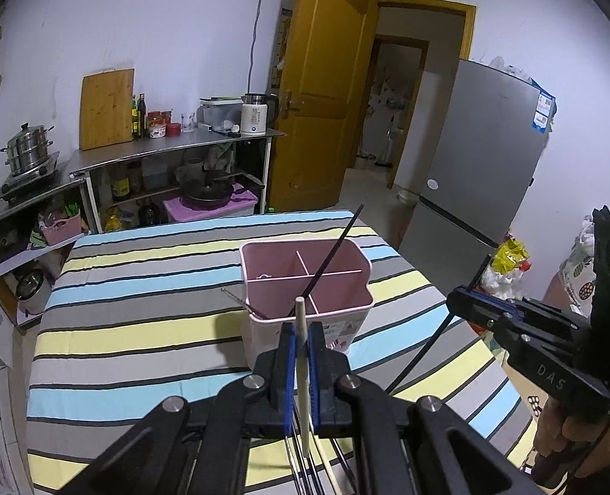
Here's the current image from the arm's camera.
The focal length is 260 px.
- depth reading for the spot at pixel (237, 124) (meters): 1.38
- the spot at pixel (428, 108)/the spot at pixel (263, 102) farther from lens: spot at pixel (428, 108)
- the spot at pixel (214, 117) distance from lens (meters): 1.35
